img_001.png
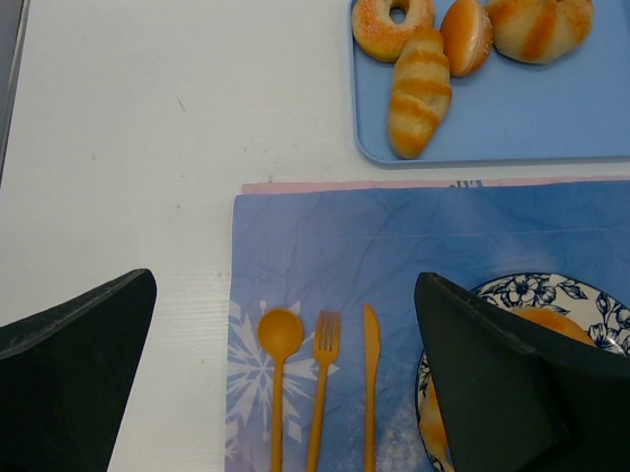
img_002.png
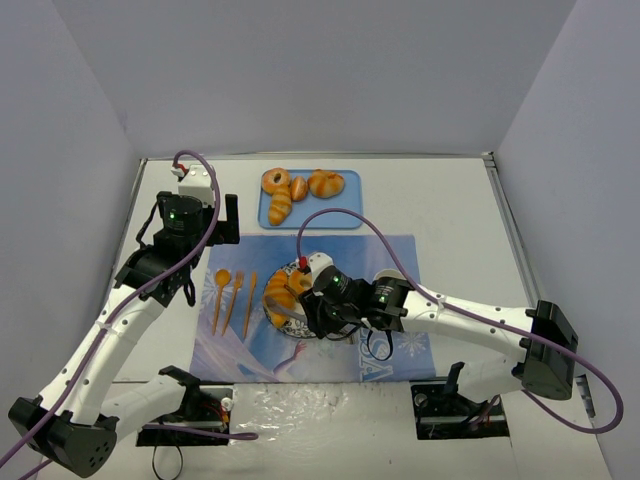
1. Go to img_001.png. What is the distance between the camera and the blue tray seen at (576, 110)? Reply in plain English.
453 millimeters, roughly.
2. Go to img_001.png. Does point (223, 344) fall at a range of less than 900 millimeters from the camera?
Yes.
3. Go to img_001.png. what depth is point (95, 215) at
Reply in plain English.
440 millimeters, roughly.
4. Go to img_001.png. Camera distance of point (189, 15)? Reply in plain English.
It's roughly 499 millimeters from the lens.
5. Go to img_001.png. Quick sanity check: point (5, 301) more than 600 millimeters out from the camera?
No.
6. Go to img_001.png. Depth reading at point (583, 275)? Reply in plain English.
Depth: 407 millimeters.
